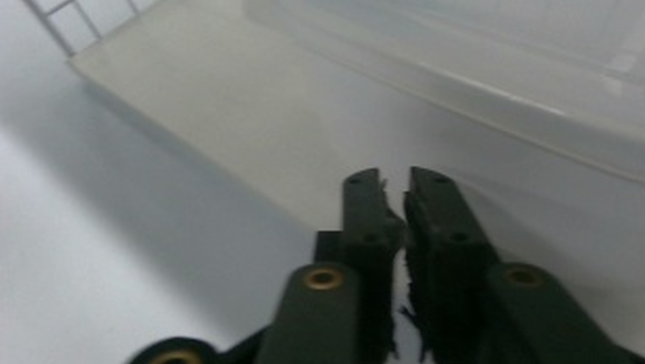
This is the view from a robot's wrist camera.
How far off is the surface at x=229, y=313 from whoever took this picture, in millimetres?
149 millimetres
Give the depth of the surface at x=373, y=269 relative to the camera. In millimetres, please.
77 millimetres
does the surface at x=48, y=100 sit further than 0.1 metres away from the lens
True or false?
true
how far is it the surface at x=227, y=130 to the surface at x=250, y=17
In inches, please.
2.8 inches
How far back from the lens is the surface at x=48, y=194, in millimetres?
200 millimetres
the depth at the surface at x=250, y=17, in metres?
0.220 metres
